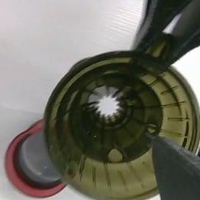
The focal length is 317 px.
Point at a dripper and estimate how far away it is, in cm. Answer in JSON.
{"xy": [122, 125], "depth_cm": 26.1}
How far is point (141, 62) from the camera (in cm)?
20.9
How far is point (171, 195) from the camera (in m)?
0.122
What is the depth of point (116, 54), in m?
0.208
